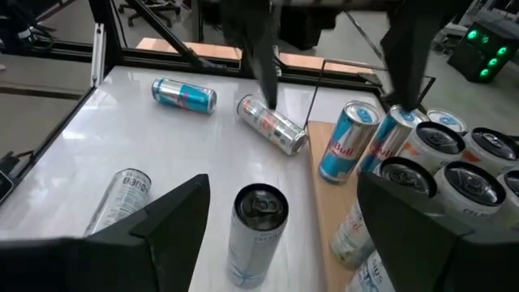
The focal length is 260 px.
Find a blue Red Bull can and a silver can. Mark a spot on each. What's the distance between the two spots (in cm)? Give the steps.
Blue Red Bull can: pixel (359, 118), depth ≈ 34.8 cm
Silver can: pixel (284, 133), depth ≈ 50.2 cm
Gap in the image plane ≈ 8.7 cm
Depth gap = 50.2 - 34.8 = 15.4 cm
Total distance = √(gap in the image plane² + depth gap²) = √(8.7² + 15.4²) = 17.7 cm
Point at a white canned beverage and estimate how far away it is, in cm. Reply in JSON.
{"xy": [433, 147], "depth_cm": 28.8}
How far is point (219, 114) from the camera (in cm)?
60.0
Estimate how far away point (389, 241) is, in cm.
8.5
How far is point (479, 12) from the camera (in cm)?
333.5
